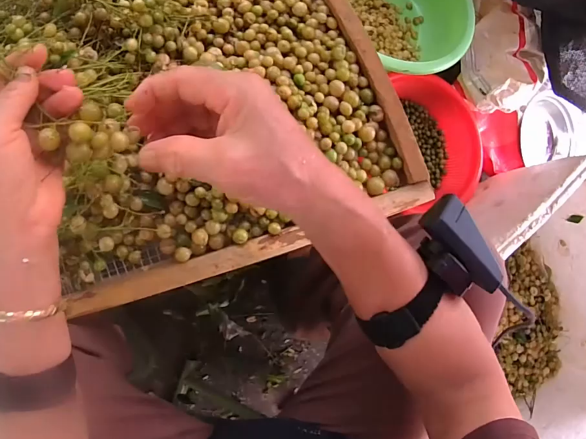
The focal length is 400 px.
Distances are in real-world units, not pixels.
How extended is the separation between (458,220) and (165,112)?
0.648ft

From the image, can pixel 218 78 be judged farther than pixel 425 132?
No

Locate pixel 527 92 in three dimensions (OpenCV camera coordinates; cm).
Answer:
(47.9, -23.7, 65.4)

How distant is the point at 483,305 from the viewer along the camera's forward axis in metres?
0.318

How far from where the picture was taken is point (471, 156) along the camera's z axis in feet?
2.279

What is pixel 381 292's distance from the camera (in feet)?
0.806

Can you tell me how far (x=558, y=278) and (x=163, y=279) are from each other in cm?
73.7

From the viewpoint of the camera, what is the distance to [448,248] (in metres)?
0.244

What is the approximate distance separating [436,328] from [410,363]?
3.0 cm

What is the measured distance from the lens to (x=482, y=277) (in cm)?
24.8

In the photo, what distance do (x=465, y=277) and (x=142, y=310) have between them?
1.769ft

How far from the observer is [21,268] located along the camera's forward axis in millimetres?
170

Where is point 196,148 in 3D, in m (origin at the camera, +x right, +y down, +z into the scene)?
(-0.050, -0.037, 0.200)

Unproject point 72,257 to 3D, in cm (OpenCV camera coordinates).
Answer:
(-22.1, 3.9, 35.7)

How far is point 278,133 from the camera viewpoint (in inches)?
8.12

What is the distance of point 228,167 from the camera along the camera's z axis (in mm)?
199

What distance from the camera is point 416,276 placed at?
244 mm

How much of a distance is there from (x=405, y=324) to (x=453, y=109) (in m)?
0.595

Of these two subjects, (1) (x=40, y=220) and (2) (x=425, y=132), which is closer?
(1) (x=40, y=220)

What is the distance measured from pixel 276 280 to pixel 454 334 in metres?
0.473
